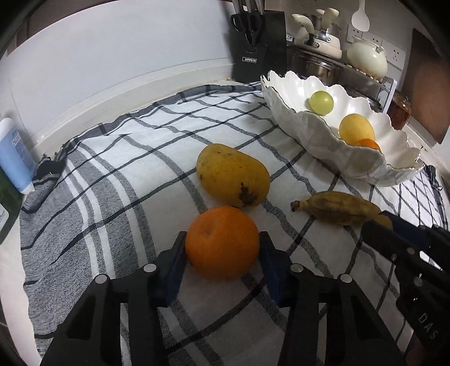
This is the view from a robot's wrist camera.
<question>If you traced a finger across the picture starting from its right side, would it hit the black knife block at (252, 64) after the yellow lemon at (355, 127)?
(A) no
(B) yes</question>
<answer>(B)</answer>
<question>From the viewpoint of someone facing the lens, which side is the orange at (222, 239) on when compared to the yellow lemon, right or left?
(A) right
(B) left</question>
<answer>(A)</answer>
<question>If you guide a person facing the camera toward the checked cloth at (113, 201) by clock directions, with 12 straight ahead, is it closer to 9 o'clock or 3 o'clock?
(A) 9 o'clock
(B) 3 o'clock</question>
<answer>(B)</answer>
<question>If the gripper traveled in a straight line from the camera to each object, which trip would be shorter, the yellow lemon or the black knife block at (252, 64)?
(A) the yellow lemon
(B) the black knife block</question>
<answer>(A)</answer>
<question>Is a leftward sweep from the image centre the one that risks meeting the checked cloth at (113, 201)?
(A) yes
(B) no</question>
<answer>(A)</answer>
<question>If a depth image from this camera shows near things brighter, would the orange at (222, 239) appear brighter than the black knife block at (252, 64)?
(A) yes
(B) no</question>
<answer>(A)</answer>
